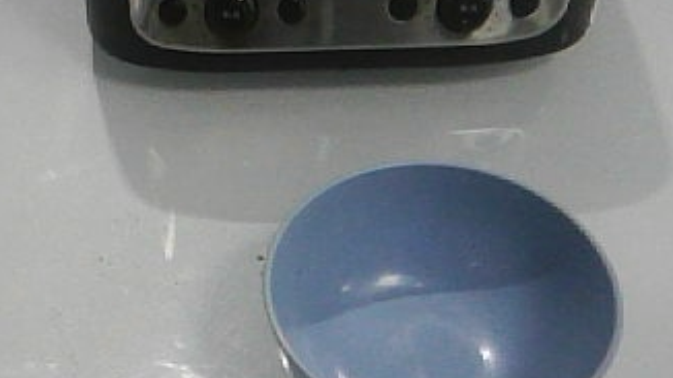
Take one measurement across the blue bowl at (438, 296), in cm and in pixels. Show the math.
Real size ≈ 13.3 cm
Edges: (268, 277), (618, 324)
Apparent size = sqrt((618 - 268)^2 + (324 - 277)^2) = 353 px
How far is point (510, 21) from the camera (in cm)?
51.1
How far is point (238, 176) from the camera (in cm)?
50.8
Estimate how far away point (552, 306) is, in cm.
41.8
